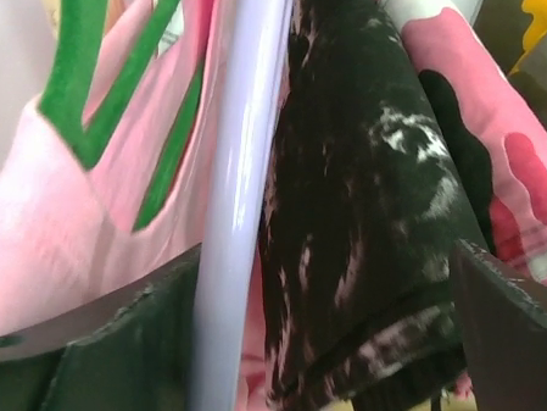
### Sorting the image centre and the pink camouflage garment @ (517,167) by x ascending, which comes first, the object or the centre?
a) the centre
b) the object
a) the centre

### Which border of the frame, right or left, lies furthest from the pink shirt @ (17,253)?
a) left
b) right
b) right

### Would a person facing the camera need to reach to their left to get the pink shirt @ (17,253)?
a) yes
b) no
b) no

